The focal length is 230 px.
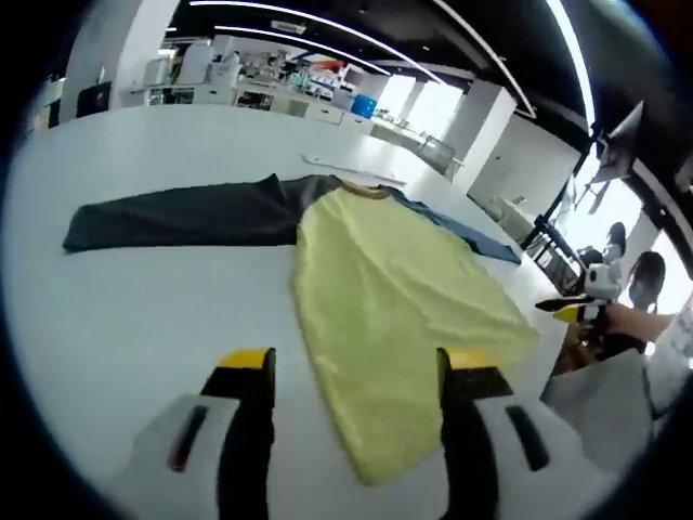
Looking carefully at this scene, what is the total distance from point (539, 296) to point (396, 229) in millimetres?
435

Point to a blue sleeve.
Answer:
(462,233)

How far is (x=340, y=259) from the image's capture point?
0.835 ft

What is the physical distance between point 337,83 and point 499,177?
4922 millimetres

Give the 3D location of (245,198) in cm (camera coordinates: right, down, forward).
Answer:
(-14.7, -7.5, 27.4)

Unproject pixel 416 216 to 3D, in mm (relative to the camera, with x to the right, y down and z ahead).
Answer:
(121, -77, 436)

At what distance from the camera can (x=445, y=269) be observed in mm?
327

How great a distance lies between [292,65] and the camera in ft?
14.432

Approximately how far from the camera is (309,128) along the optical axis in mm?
738

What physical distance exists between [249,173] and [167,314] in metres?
0.275

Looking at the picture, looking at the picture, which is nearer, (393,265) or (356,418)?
(356,418)

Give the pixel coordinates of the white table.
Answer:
(141, 313)

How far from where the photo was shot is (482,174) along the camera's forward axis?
173.56 inches

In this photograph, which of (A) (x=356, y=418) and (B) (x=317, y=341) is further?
(B) (x=317, y=341)

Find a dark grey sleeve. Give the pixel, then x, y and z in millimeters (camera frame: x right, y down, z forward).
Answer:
[180,217], at (-201, -44, 203)

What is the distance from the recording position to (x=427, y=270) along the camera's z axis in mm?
305

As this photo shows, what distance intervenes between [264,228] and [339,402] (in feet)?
0.643

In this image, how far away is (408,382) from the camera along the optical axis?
168 millimetres

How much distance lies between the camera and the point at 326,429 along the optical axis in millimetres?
120

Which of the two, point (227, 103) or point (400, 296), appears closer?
point (400, 296)
